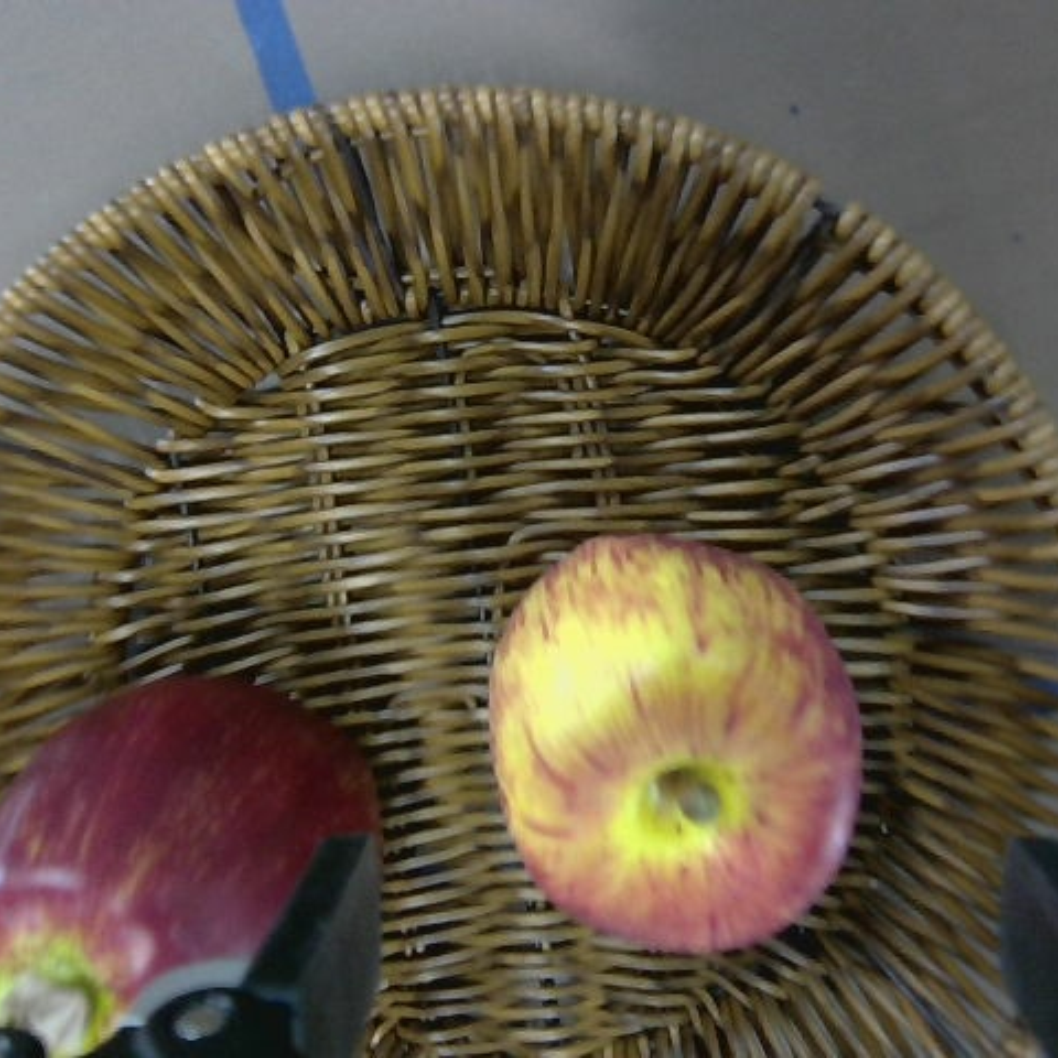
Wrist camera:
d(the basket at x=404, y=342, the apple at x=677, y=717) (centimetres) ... 11
